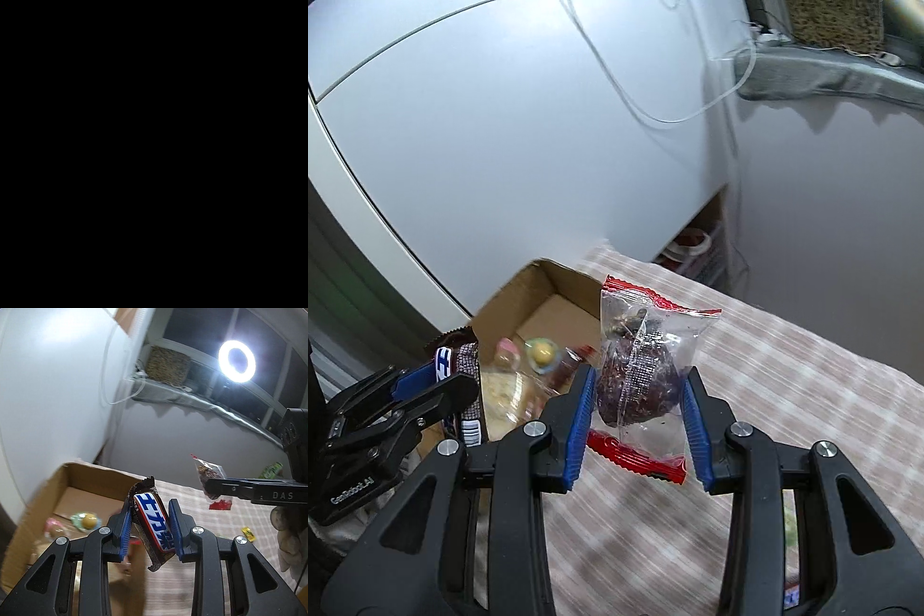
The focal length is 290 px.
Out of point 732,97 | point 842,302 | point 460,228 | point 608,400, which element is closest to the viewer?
point 608,400

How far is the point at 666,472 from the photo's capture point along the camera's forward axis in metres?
0.10

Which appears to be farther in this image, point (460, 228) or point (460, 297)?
point (460, 297)

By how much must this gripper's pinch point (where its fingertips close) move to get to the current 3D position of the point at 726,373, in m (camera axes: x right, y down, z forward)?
(0.089, 0.027, 0.112)

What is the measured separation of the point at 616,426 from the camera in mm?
106

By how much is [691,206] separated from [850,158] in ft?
1.19

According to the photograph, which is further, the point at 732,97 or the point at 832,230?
the point at 832,230

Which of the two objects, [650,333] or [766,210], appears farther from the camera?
[766,210]

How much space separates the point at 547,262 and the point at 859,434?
0.36 m

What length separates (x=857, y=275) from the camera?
0.51 m

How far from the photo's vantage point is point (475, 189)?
283mm

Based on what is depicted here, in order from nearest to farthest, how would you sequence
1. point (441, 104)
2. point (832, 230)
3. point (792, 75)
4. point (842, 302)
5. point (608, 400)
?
point (608, 400) → point (441, 104) → point (792, 75) → point (832, 230) → point (842, 302)

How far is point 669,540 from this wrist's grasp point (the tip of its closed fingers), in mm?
156

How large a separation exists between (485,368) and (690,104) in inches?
22.11

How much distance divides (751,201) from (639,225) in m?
0.34

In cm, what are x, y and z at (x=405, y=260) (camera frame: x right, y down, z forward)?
(-22.5, -4.7, 24.7)

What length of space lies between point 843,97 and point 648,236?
47.1cm

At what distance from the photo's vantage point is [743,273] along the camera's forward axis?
85.3 centimetres

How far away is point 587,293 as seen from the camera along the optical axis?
31.1cm

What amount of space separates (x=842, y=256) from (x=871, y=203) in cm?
16.8

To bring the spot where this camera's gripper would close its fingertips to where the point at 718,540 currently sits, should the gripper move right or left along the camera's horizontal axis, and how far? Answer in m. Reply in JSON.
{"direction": "right", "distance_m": 0.064}

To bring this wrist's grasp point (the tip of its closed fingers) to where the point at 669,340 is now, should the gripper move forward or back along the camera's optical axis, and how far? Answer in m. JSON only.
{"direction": "back", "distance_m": 0.021}

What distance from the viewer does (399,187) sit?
8.60 inches

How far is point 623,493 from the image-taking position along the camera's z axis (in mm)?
207

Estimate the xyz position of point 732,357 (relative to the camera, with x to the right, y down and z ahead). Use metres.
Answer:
(0.106, 0.046, 0.249)

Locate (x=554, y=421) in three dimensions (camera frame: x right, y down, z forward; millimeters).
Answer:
(-18, 33, 80)

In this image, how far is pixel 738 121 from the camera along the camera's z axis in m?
0.49
